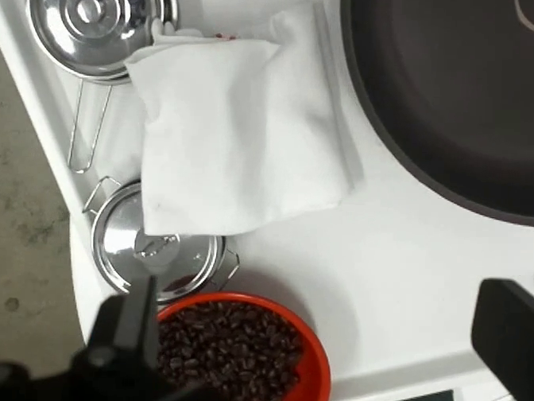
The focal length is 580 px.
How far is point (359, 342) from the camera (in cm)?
51.9
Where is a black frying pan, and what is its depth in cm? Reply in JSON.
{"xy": [528, 87], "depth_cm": 41.9}
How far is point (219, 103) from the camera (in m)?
0.384
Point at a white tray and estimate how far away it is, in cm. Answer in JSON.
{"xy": [401, 290], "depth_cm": 49.7}
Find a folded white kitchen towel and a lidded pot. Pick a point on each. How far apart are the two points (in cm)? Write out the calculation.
Folded white kitchen towel: at (242, 131), depth: about 40.3 cm
Lidded pot: at (126, 241), depth: about 45.4 cm
Offset across the image: about 11.6 cm
Depth offset = 45.4 - 40.3 = 5.1 cm
Straight-line distance = sqrt(offset across the image^2 + depth offset^2) = sqrt(11.6^2 + 5.1^2) = 12.7 cm
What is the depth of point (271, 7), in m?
0.423
